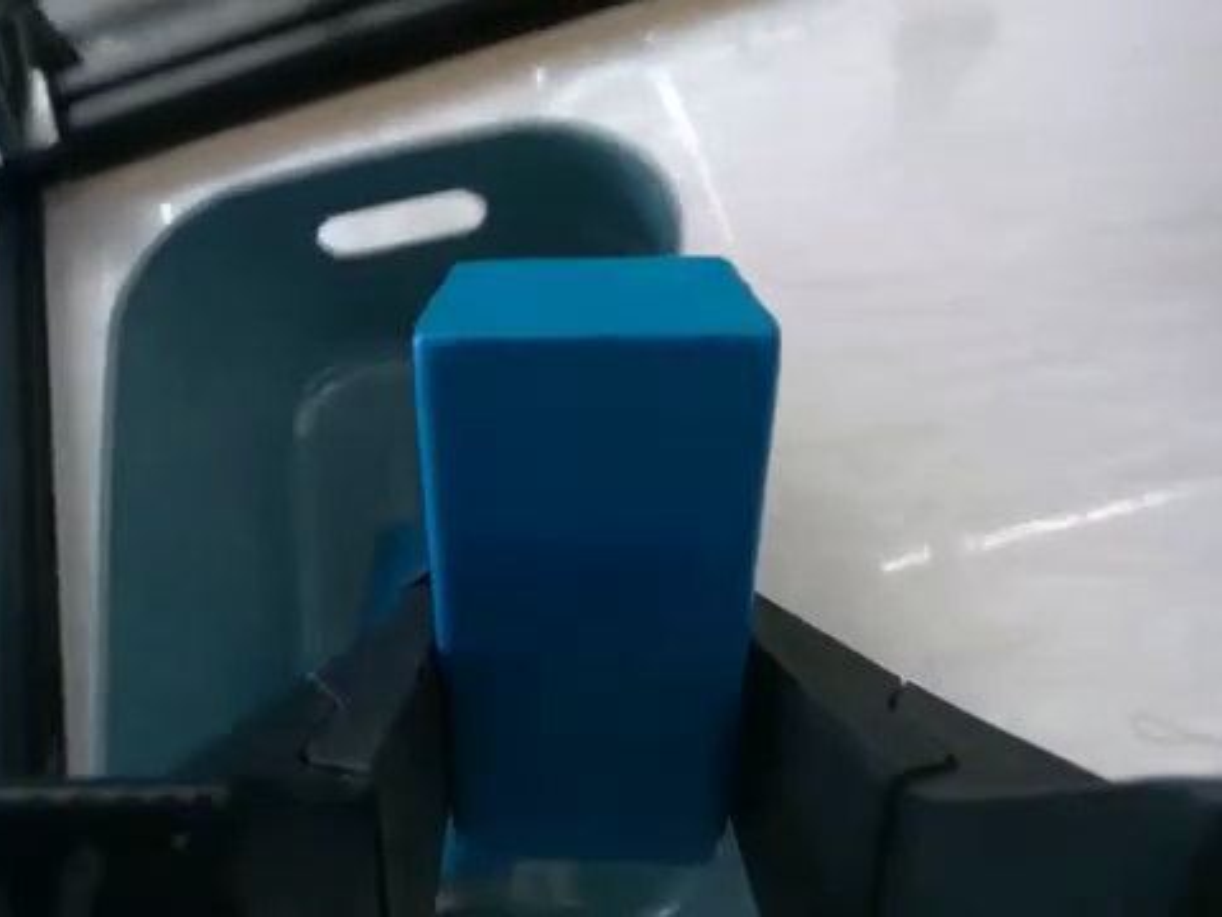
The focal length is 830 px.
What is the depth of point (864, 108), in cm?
19.8
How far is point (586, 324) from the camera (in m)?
0.07
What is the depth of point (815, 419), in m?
0.18
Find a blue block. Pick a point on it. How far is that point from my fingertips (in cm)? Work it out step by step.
Where the fingertips would meet: at (580, 610), depth ≈ 11.0 cm
Blue block: at (594, 360), depth ≈ 6.6 cm
Ahead = object depth − fingertip depth = 6.6 − 11.0 = -4.4 cm
Right of the fingertips ≈ -0.3 cm
Down from the fingertips ≈ -2.8 cm
Total distance = √(ahead² + right² + down²) = √((-4.4)² + (-0.3)² + (-2.8)²) = 5.2 cm
